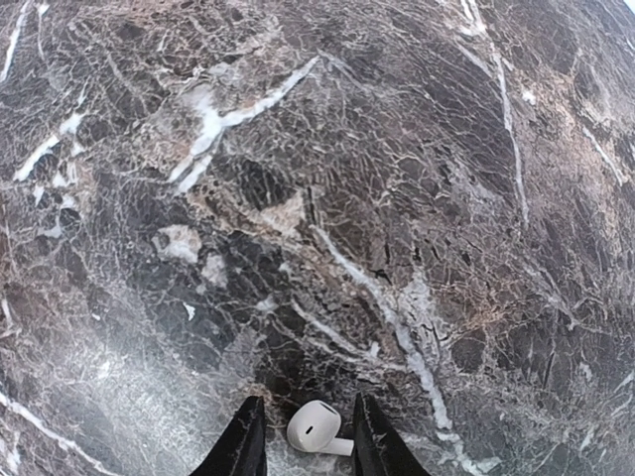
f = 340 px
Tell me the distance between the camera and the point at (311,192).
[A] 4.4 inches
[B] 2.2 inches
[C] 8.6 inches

A

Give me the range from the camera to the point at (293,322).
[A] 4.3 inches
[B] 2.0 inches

A

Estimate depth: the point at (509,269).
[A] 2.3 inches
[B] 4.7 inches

B

